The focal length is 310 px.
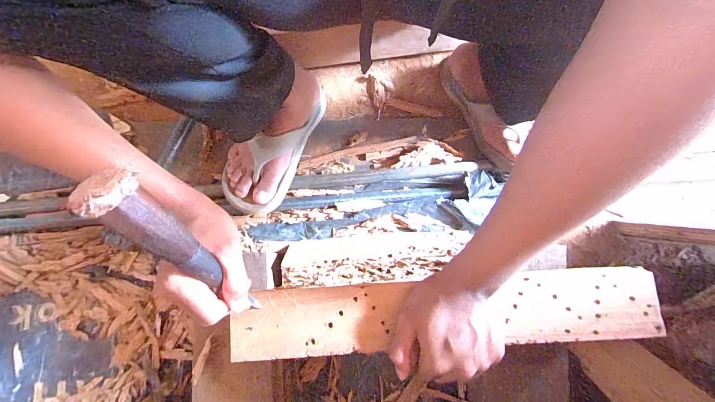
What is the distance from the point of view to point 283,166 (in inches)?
20.34

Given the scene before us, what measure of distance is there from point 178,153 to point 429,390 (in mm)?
558

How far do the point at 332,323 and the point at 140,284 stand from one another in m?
0.376

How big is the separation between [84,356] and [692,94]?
742mm

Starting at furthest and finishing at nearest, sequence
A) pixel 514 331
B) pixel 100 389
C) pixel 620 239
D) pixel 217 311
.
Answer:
pixel 620 239 > pixel 100 389 > pixel 514 331 > pixel 217 311

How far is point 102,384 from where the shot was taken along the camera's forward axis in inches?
19.05

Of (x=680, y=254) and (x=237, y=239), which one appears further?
(x=680, y=254)

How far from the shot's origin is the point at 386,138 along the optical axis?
0.584 m

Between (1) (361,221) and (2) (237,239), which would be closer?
(2) (237,239)

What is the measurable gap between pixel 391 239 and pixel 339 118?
0.252 metres

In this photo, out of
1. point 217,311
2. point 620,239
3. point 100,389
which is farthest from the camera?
point 620,239

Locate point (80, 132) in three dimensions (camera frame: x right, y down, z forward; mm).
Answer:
(-231, -57, 255)

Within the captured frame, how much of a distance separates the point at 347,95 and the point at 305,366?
1.625 feet

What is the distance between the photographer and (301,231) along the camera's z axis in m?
0.532

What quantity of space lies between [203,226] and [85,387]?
17.03 inches

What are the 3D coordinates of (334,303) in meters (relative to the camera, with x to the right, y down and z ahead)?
(-0.027, 0.117, 0.348)

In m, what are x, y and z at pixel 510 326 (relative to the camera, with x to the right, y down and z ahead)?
(0.163, 0.134, 0.326)

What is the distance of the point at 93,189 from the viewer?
0.198 metres

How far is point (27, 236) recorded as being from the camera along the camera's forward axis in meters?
0.518

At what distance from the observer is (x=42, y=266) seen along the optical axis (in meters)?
0.511

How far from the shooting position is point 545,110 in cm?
21.8

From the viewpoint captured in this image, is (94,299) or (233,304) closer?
(233,304)

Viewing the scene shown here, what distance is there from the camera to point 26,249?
513mm
